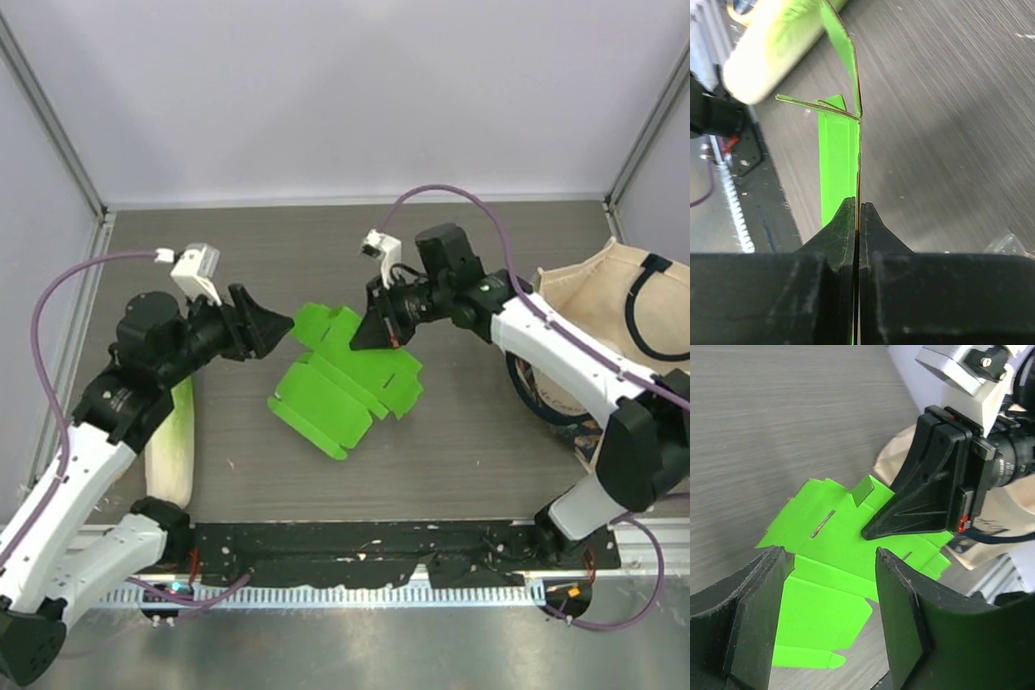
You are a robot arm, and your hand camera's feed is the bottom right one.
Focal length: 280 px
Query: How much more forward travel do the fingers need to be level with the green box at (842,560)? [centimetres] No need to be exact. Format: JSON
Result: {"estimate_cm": 7}
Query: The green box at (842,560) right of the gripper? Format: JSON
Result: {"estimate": true}
